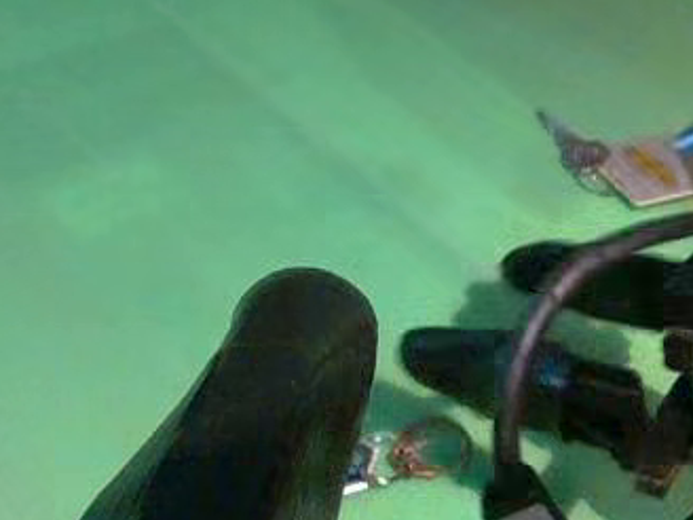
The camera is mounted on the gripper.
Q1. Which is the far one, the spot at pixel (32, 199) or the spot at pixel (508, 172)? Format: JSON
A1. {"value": "spot at pixel (508, 172)"}

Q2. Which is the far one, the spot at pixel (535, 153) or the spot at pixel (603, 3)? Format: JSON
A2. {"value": "spot at pixel (603, 3)"}

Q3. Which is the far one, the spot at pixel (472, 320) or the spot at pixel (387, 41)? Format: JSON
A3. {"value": "spot at pixel (387, 41)"}

